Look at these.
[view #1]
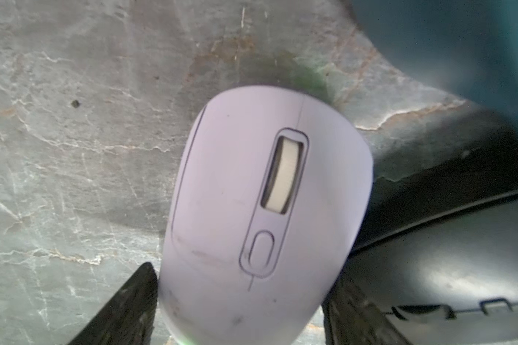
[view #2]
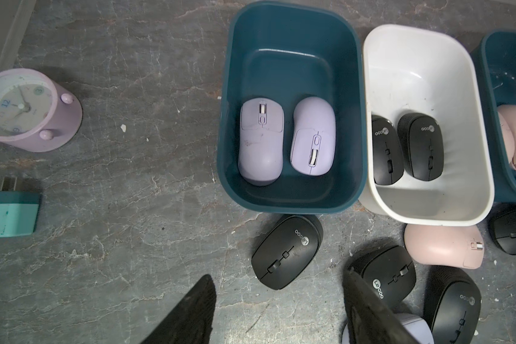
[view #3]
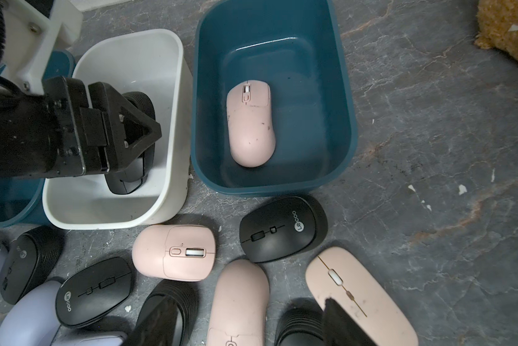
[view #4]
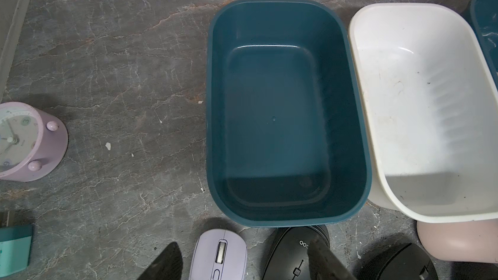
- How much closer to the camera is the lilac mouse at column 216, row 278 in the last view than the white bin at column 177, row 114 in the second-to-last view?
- 44 mm
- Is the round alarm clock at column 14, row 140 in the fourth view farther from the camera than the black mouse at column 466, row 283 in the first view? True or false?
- true
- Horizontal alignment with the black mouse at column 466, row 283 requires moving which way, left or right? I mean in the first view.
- right
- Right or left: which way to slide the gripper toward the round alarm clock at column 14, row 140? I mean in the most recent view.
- left
